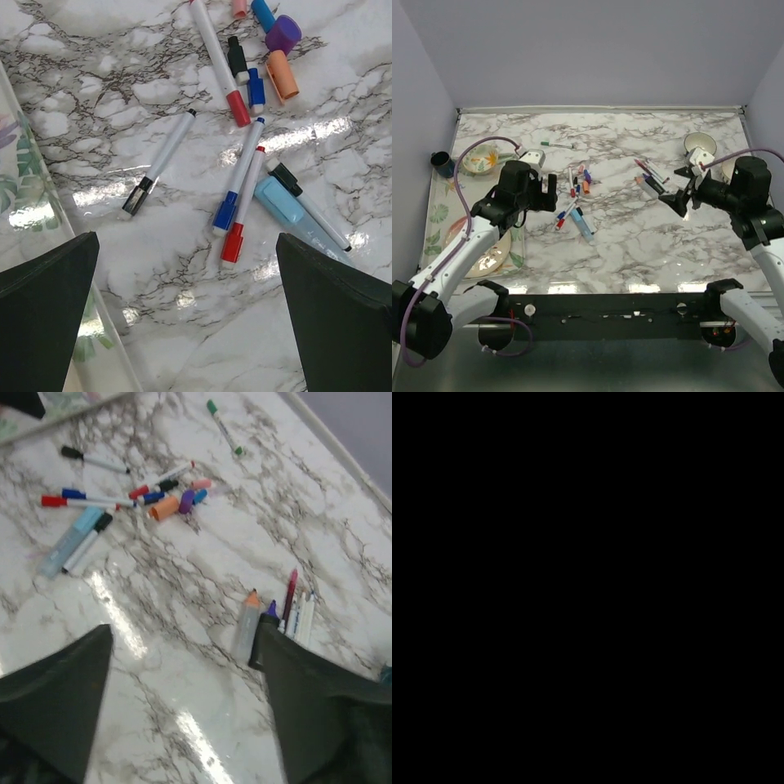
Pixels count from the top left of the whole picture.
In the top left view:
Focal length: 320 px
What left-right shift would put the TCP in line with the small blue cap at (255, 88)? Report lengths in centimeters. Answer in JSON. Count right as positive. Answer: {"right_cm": 5.5}
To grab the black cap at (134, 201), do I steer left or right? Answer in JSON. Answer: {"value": "left"}
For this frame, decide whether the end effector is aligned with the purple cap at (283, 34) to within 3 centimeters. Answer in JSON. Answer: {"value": false}
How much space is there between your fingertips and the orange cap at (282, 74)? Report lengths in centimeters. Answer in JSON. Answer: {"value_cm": 19.3}
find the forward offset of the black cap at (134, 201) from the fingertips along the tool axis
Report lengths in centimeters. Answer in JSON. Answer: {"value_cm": 8.7}
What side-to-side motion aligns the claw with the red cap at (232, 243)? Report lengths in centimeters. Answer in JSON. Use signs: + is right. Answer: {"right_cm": 3.4}
